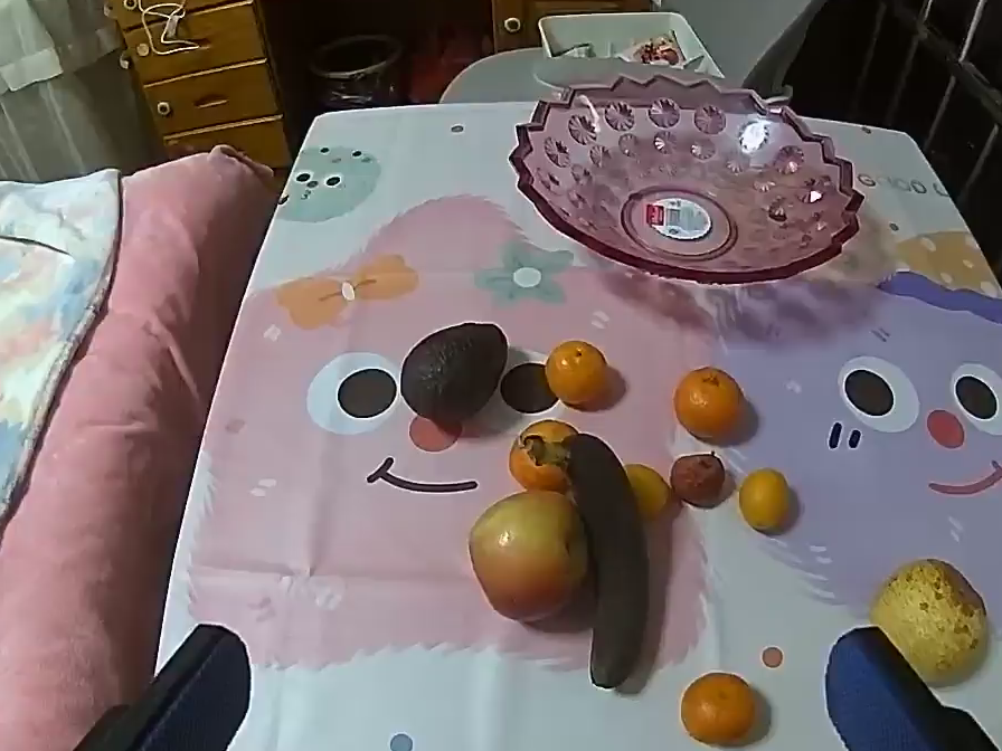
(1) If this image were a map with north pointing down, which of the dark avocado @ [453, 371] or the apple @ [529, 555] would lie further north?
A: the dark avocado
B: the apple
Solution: B
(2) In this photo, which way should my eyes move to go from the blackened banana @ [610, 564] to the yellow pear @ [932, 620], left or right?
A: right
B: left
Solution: A
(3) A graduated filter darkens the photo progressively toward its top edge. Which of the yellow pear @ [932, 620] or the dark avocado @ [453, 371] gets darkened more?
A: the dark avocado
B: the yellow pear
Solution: A
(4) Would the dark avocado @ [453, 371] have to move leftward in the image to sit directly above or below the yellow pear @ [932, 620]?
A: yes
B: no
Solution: B
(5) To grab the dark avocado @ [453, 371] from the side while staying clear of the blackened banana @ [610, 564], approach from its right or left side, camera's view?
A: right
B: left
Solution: B
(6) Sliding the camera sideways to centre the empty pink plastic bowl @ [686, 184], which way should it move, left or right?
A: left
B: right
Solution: B
